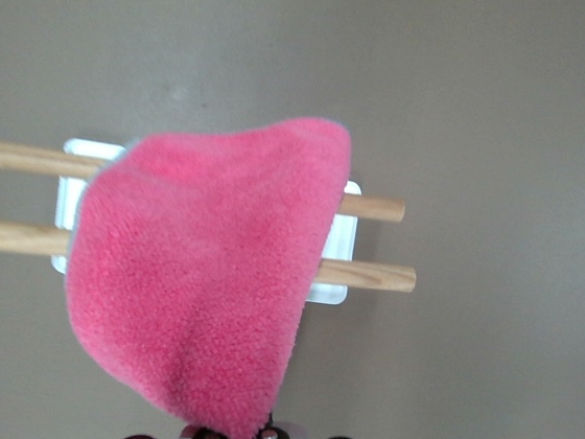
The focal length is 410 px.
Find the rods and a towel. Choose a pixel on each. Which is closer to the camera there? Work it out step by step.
Rods: at (373, 209), depth ~ 24.9 cm
Towel: at (200, 279), depth ~ 16.1 cm
Comparison: 16.1 < 24.9
Closer to the camera: towel
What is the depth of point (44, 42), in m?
0.314
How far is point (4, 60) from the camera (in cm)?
31.1
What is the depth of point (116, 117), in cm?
32.4
